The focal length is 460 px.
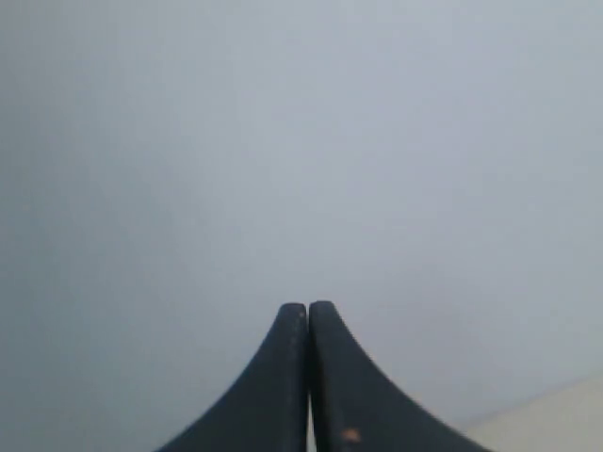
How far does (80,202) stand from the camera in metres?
0.623

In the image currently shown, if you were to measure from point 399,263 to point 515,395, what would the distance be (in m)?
0.246

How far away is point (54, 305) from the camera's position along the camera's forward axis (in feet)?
2.150

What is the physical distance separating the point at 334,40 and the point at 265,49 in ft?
0.286

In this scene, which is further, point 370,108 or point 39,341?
point 39,341

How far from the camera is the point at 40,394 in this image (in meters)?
0.684

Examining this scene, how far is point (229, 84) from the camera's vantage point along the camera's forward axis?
58.7 cm

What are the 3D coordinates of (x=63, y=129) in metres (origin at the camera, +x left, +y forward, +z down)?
(0.304, 0.603, -0.101)

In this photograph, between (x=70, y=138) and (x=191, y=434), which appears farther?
(x=70, y=138)

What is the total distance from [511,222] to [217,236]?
395 mm

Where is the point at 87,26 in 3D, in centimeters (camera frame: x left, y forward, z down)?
(26.0, 57.3, -22.1)

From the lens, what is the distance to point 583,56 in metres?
0.576

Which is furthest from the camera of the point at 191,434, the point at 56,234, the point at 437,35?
the point at 56,234

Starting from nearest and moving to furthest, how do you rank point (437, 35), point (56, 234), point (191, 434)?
point (191, 434) → point (437, 35) → point (56, 234)

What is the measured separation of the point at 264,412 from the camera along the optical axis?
0.233ft

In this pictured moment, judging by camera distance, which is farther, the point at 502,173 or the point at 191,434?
the point at 502,173

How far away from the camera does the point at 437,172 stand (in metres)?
0.618

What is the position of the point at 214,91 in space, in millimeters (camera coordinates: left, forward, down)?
(109, 589, -147)

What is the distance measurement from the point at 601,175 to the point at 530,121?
0.368 ft

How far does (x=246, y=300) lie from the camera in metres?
0.650

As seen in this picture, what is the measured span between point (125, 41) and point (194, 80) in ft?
0.307

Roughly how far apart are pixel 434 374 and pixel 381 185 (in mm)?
289

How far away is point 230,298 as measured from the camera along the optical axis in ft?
2.125
